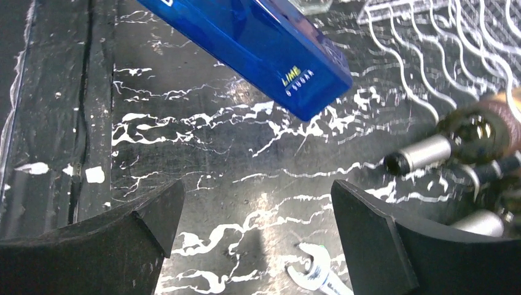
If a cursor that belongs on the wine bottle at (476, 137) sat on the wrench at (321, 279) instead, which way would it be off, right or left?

left

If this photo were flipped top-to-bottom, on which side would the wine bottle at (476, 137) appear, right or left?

right

